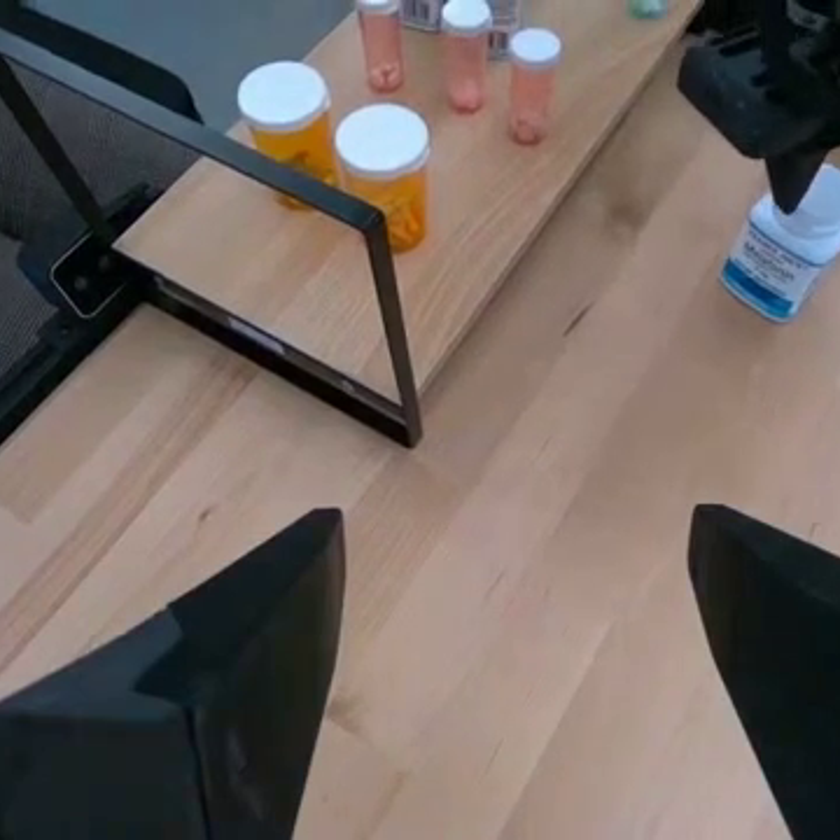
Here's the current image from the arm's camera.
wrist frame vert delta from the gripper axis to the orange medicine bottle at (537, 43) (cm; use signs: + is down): -10
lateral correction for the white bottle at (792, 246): right
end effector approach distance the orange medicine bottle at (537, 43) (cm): 36
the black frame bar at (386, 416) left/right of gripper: left
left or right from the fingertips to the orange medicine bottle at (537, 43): right
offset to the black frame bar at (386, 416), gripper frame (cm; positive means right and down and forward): (-5, 9, 29)
